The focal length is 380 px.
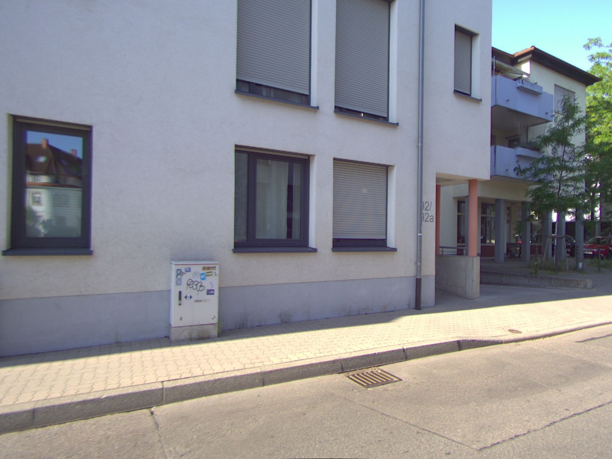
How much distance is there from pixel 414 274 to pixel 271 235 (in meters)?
3.00

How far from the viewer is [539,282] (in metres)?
11.7

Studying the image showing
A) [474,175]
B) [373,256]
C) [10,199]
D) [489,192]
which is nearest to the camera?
[10,199]

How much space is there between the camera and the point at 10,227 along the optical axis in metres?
4.77

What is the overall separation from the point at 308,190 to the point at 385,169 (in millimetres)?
1790

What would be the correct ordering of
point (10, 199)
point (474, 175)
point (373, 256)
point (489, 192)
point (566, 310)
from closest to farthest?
point (10, 199) → point (373, 256) → point (566, 310) → point (474, 175) → point (489, 192)

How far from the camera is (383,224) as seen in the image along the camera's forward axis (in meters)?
7.33

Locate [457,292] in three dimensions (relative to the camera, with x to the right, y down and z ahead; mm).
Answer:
(3574, 1413, 8664)

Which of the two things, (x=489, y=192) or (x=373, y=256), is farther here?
(x=489, y=192)

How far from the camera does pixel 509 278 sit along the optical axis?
12430mm

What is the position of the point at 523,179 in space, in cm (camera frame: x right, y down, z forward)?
(1012, -226, 1696)

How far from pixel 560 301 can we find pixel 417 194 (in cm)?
433

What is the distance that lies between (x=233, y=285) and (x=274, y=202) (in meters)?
1.59

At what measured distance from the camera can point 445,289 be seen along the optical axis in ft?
29.0

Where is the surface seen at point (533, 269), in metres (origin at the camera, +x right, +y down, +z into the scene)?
(8.03, 1.33, 12.80)

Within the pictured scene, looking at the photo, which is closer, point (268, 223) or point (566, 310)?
point (268, 223)

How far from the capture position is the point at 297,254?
6.26 m

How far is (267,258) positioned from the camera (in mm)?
6037

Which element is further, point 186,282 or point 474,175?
point 474,175

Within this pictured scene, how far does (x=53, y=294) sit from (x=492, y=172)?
1517 cm

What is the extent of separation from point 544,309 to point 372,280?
12.3 feet

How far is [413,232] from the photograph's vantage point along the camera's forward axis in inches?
292

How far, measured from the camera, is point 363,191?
7130mm
